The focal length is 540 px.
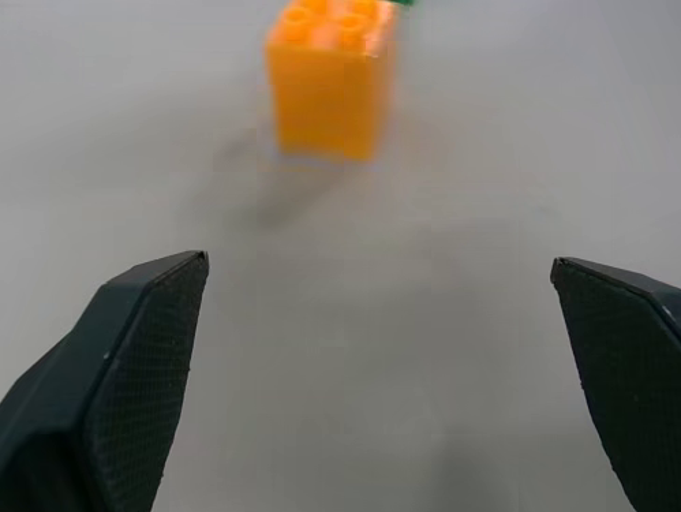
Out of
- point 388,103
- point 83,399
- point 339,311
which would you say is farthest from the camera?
point 388,103

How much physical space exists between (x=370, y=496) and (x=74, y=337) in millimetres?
62

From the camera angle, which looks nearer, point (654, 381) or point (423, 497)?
point (654, 381)

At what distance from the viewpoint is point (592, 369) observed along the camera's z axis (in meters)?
0.086

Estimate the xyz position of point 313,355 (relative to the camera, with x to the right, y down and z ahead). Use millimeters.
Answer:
(-6, 22, 118)

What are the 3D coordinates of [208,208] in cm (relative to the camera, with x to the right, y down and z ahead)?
(-3.9, -1.4, 15.7)

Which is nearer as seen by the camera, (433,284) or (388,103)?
(433,284)

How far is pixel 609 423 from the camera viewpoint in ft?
0.259

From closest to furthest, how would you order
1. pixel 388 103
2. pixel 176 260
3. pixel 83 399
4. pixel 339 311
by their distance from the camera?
pixel 83 399
pixel 176 260
pixel 339 311
pixel 388 103

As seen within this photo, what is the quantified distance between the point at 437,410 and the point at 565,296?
0.034 meters

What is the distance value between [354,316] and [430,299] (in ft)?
0.061

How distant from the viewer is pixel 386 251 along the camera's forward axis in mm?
142

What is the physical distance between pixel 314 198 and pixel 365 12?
0.056 meters

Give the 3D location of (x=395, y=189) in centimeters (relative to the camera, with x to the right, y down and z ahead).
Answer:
(1.6, -2.0, 15.8)

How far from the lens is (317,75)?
0.494ft

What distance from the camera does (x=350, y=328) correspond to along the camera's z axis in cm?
12.4

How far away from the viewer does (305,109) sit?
161 mm

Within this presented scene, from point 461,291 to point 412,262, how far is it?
16 mm

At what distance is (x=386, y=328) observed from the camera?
123 millimetres

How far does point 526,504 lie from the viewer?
9.5 centimetres

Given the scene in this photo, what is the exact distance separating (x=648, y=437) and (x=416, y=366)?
0.052 meters

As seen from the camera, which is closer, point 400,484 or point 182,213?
point 400,484

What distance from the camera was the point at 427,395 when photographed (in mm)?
112
